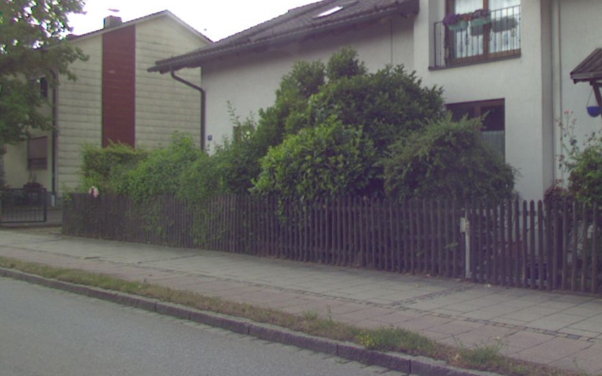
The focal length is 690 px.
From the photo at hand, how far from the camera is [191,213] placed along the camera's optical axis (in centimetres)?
1327

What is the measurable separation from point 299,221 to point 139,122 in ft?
70.4

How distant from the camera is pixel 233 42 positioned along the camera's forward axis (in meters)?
19.4

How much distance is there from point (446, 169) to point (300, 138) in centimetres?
310

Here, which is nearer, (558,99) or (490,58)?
(558,99)

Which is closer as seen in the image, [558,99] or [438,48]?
[558,99]

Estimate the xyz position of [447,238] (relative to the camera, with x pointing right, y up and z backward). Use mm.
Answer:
(1903, -635, -8776)

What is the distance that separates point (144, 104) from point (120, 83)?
1359 millimetres

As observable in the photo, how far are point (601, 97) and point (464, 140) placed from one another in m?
3.67

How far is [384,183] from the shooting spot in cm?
1096

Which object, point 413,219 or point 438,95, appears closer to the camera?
point 413,219

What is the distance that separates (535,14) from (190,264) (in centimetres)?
740

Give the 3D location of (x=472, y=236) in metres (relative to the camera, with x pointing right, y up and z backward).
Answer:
(2.19, -0.60, -8.63)

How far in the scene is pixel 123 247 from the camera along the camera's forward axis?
14.4 metres

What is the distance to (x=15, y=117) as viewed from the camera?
25.4 meters

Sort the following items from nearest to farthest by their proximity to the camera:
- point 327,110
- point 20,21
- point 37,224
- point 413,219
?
point 413,219 → point 327,110 → point 37,224 → point 20,21

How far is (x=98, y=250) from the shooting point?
14.1 m

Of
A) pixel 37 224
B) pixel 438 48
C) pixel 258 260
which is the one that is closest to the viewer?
pixel 258 260

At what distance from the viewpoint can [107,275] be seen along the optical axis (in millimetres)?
10337

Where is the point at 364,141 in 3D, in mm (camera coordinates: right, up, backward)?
(1023, 719, -11017)

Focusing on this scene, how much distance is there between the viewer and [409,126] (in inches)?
469

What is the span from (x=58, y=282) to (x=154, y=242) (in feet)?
14.4

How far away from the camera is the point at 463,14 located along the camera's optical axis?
13342mm
